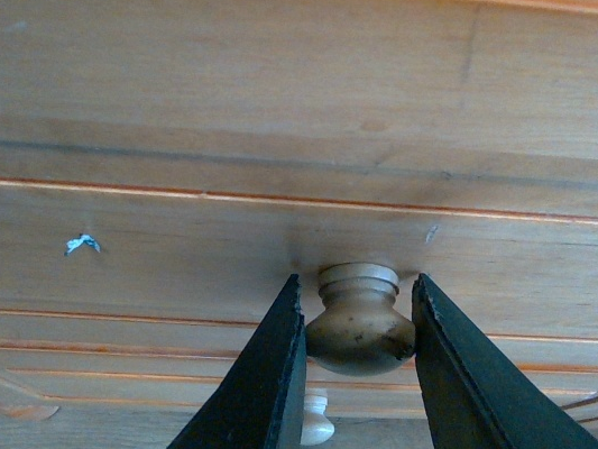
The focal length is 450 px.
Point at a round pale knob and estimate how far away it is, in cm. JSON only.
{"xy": [360, 321], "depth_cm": 8.5}
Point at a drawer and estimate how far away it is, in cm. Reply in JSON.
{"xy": [176, 136], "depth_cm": 6.3}
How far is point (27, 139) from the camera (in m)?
0.064
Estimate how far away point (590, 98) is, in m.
0.058
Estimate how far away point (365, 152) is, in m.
0.065
